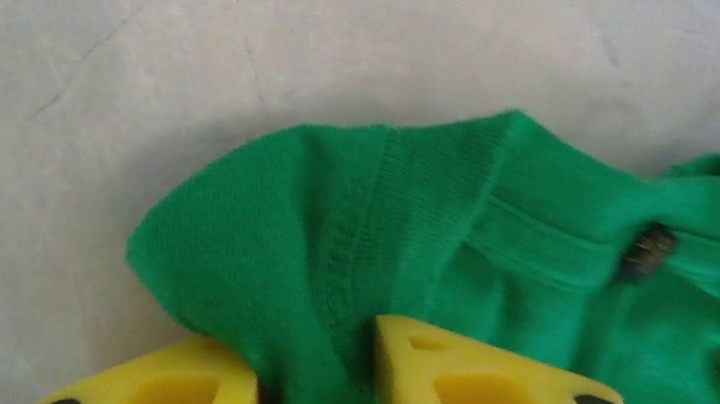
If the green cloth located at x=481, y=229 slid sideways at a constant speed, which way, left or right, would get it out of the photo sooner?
right
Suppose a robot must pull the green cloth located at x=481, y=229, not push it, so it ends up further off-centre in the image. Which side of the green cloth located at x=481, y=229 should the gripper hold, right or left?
right
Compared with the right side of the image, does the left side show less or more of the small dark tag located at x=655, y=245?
less
